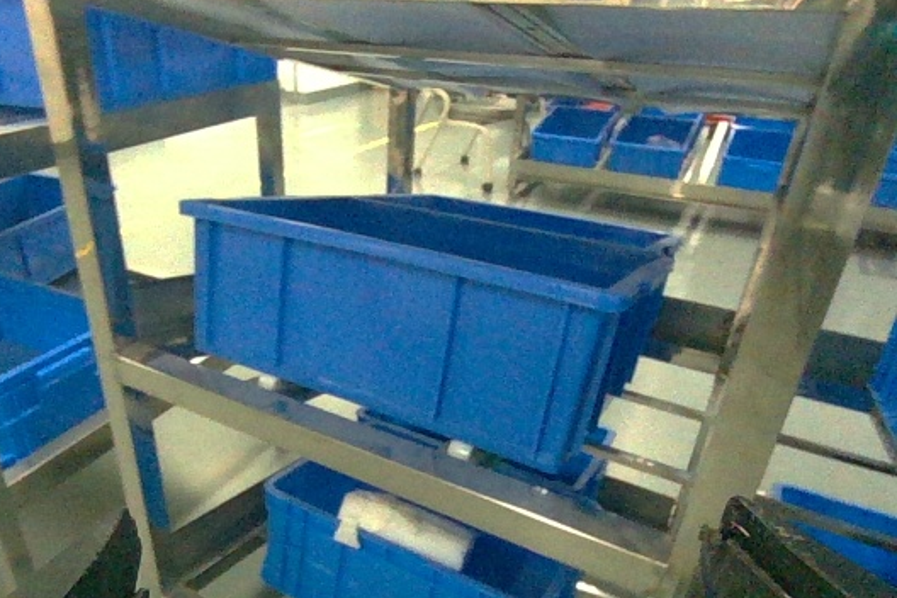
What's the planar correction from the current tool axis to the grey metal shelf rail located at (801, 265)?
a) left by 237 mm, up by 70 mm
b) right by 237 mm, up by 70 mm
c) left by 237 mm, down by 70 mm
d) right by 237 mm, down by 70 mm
d
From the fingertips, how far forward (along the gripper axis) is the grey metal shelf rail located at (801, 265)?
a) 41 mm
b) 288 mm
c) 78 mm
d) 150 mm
b
